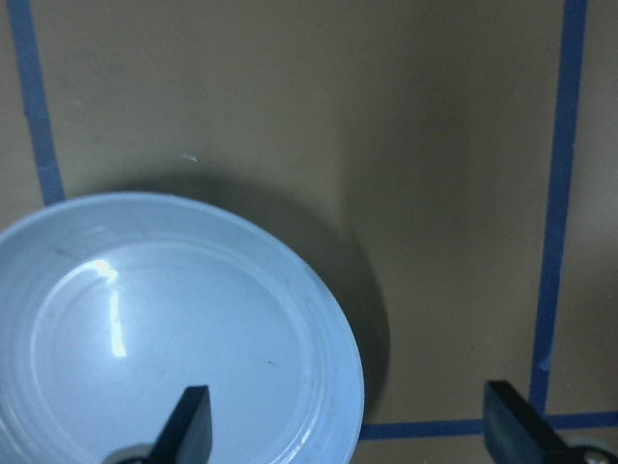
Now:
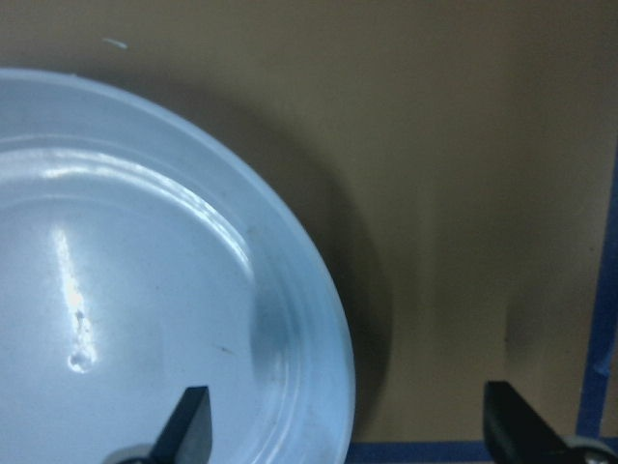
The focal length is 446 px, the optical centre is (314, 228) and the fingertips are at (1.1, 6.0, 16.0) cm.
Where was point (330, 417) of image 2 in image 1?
[347, 408]
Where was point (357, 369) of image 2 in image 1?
[365, 375]
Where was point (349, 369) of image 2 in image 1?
[359, 375]
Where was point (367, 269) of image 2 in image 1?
[372, 305]
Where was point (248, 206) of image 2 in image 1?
[284, 266]
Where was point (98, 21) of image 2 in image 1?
[176, 143]
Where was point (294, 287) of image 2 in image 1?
[320, 319]
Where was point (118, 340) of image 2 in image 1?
[193, 357]
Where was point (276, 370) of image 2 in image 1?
[307, 376]
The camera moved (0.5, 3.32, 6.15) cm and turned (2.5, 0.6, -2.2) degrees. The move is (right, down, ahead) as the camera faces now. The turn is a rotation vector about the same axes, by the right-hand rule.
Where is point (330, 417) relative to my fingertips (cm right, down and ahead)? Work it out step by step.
Same point in image 1: (347, 408)
Lens distortion: small
Corrected for the turn = (347, 408) rotated by (-2.5, -0.6, 2.2) degrees = (335, 432)
Disparity in y = 432 - 417 = 15 px
Pixels from centre = 432 - 228 = 204 px
Depth = (focal length * move down - pixels from centre * move ahead) / disparity = (446 * 3.32 - 204 * 6.15) / 15 = (1480.72 - 1254.6) / 15 = 226.12 / 15 = 15.1 cm
Right of the camera = (x - centre x) * depth / focal length = (330 - 314) * 15.1 / 446 = 0.5 cm
Down from the camera = (y - centre y) * depth / focal length = (417 - 228) * 15.1 / 446 = 6.4 cm
From the fingertips = (right, down, depth) - fingertips = (0.5, 6.4, 15.1) - (1.1, 6.0, 16.0) = (-0.6, 0.4, -0.9) cm
Between the fingers? yes
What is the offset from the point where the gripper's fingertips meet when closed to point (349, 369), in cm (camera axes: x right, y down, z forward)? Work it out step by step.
Same point in image 1: (359, 375)
Lens distortion: small
Corrected for the turn = (359, 375) rotated by (-2.5, -0.6, 2.2) degrees = (349, 398)
Disparity in y = 398 - 369 = 29 px
Pixels from centre = 398 - 228 = 170 px
Depth = (focal length * move down - pixels from centre * move ahead) / disparity = (446 * 3.32 - 170 * 6.15) / 29 = (1480.72 - 1045.5) / 29 = 435.22 / 29 = 15.0 cm
Right of the camera = (x - centre x) * depth / focal length = (349 - 314) * 15.0 / 446 = 1.2 cm
Down from the camera = (y - centre y) * depth / focal length = (369 - 228) * 15.0 / 446 = 4.7 cm
From the fingertips = (right, down, depth) - fingertips = (1.2, 4.7, 15.0) - (1.1, 6.0, 16.0) = (0.1, -1.3, -1.0) cm
Between the fingers? maybe
